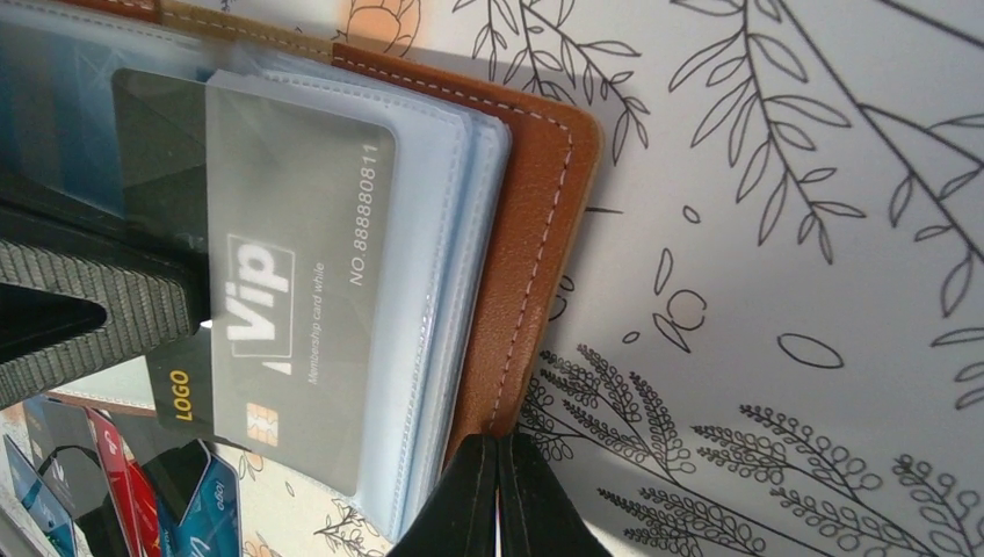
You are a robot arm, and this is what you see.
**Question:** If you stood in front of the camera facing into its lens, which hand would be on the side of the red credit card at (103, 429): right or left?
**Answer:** Right.

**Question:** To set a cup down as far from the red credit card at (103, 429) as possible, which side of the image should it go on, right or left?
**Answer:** Right.

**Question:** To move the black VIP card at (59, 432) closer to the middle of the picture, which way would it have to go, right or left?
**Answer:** Right.

